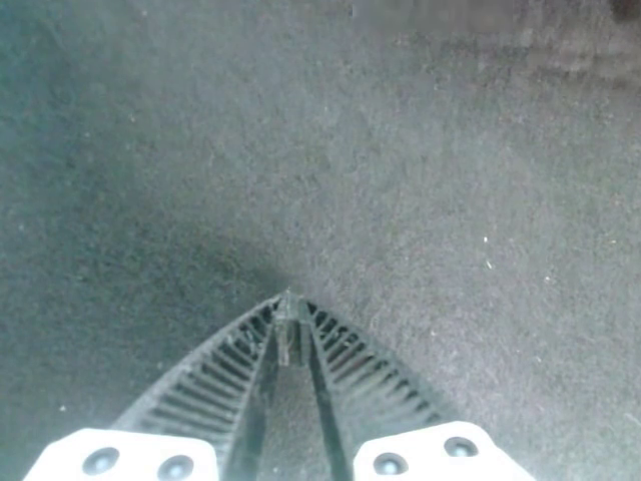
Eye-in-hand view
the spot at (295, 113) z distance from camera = 6.0 in
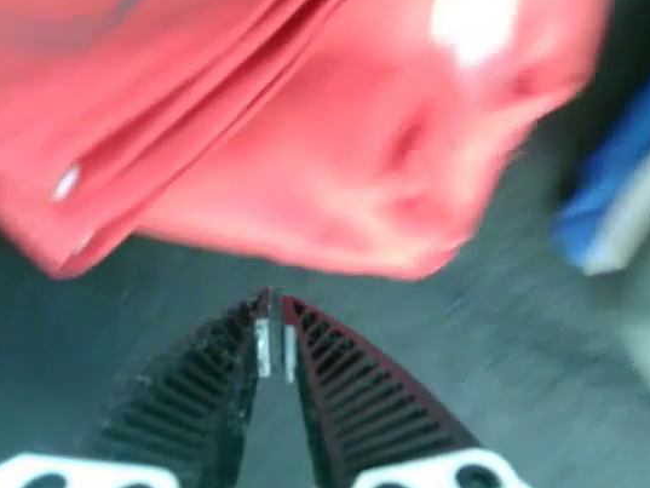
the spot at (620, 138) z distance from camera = 6.2 in
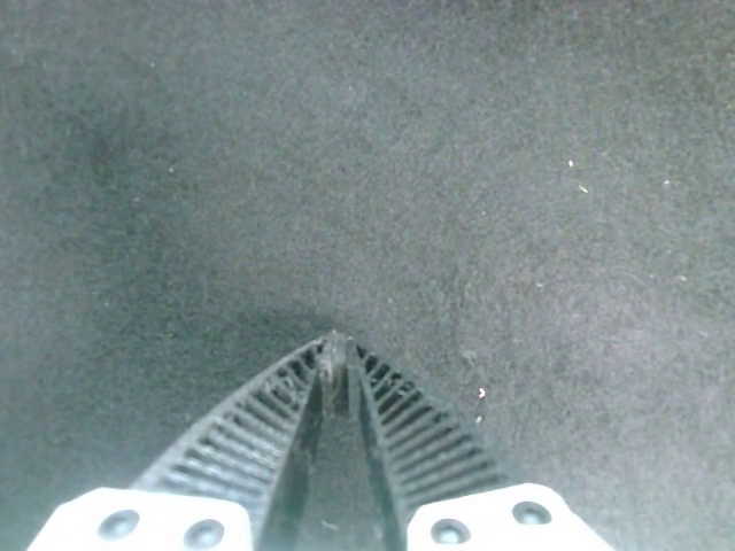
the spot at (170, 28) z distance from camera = 6.8 in
